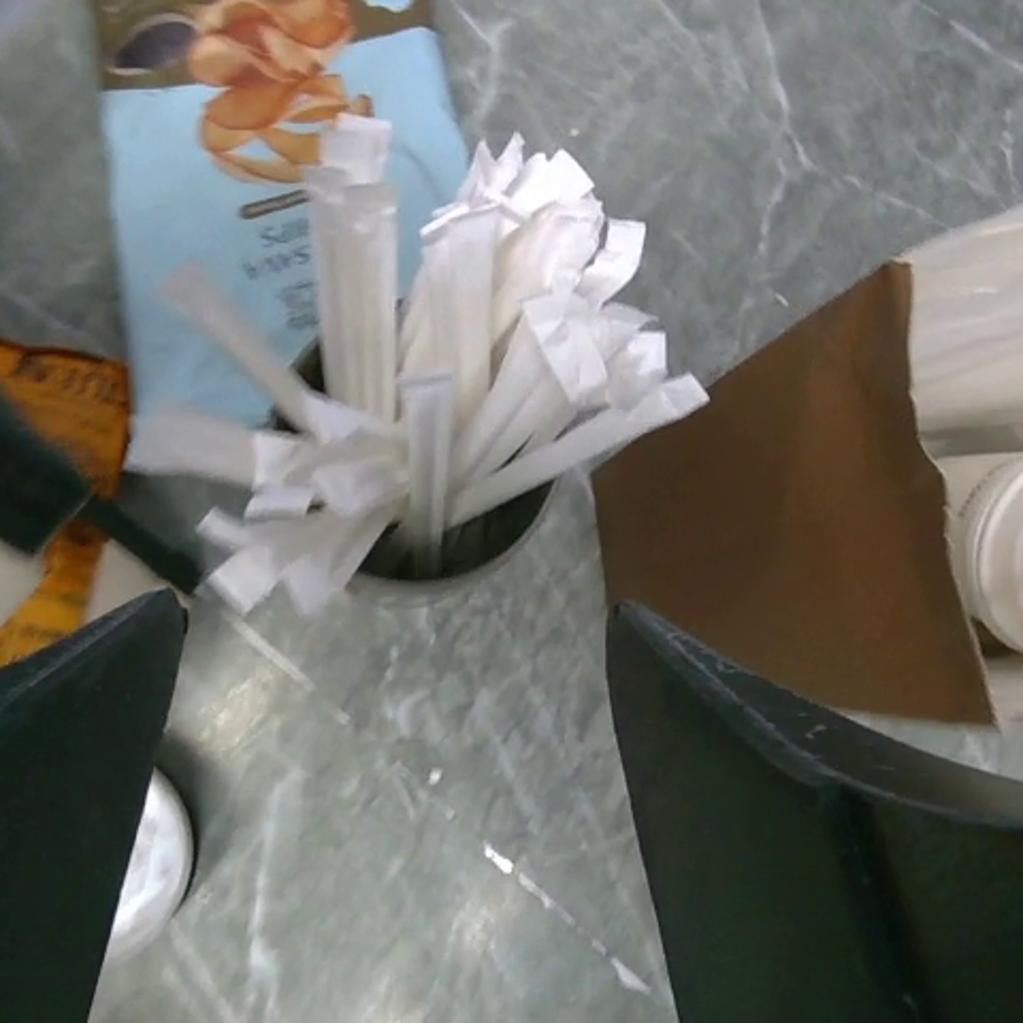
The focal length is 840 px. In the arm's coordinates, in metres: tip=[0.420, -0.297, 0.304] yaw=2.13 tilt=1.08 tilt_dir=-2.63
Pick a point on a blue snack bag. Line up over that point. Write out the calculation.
Blue snack bag: pixel (224, 90)
Going straight down, the gripper lands at: (373, 658)
Offset right in the image ≈ -0.086 m
Offset up in the image ≈ 0.293 m
Image right, in the arm's axes = (cos(yaw), sin(yaw)) = (cos(2.13), sin(2.13)) = (-0.531, 0.848)
Image up, in the arm's axes = (-sin(yaw), cos(yaw)) = (-0.848, -0.531)
Move = offset right * image right + offset up * image up = -0.086 * (-0.531, 0.848) + 0.293 * (-0.848, -0.531) = (-0.203, -0.229) m
Goal = tip + move = (0.420, -0.297) + (-0.203, -0.229) = (0.217, -0.526) m
Length of the move = sqrt((-0.203)^2 + (-0.229)^2) = 0.306 m
Lined up already (within 0.02 m)? 0.306 >= 0.02, so no
